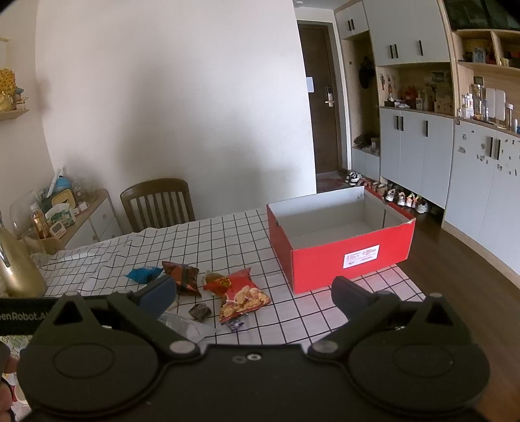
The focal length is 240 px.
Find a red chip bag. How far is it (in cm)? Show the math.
Position in the image: (240, 295)
Edges: (228, 275), (246, 313)
Size in the image = sqrt((246 - 228)^2 + (313 - 275)^2) = 42 px
Real size ≈ 7.5 cm
Depth = focal length * real size / size in the image = 240 * 7.5 / 42 = 42.9 cm
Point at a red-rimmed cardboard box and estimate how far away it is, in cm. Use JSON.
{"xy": [318, 223], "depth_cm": 61.8}
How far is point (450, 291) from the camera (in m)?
1.119
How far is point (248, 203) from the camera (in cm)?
147.4
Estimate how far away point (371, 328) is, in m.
0.064
